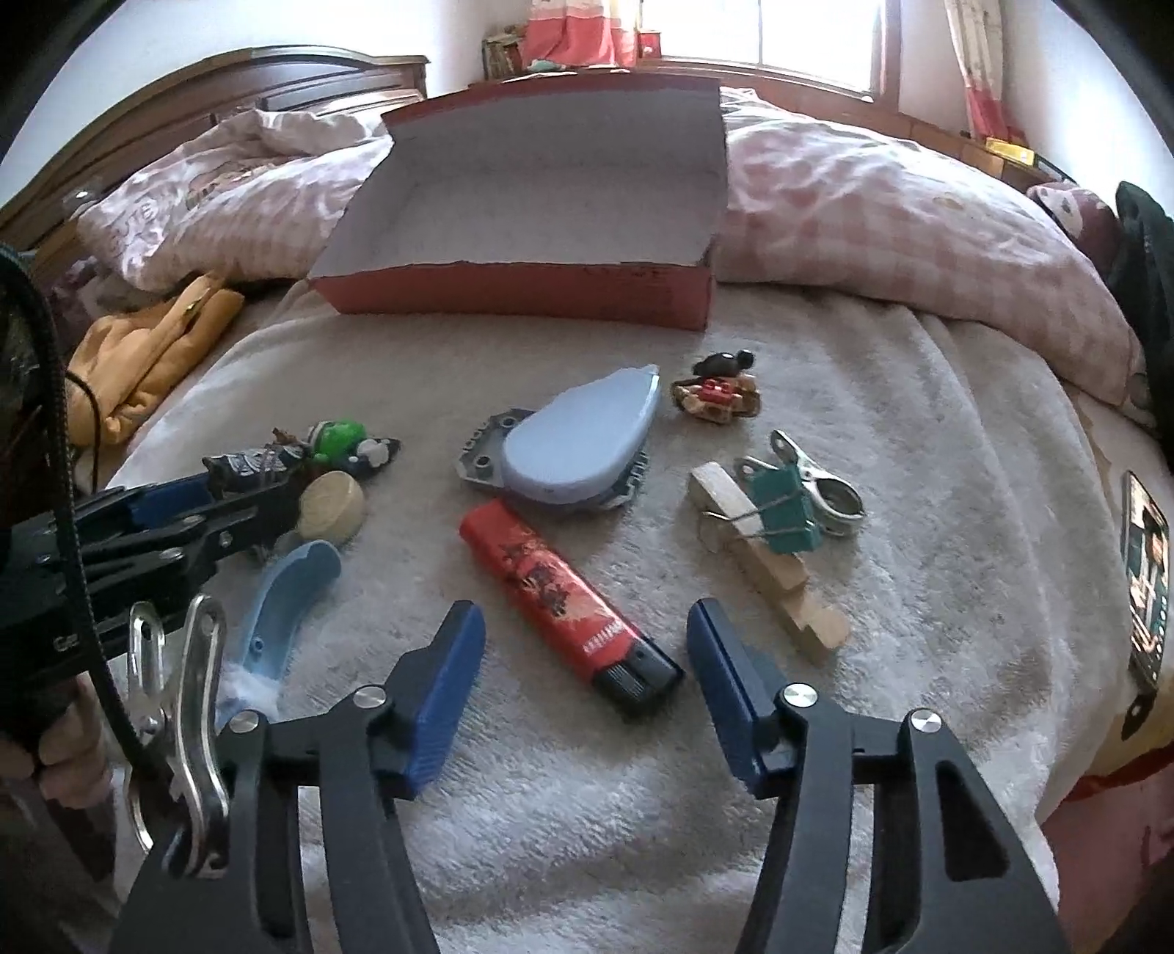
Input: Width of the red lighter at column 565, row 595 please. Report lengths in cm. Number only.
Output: 2.0
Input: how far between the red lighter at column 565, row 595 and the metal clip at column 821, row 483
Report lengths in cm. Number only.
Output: 9.8
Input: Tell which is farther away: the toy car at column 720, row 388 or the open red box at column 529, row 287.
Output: open red box
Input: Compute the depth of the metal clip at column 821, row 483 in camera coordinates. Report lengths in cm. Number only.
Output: 14.5
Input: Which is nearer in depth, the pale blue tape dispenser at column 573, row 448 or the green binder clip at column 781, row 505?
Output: green binder clip
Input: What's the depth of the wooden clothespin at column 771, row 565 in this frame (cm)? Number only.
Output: 12.4
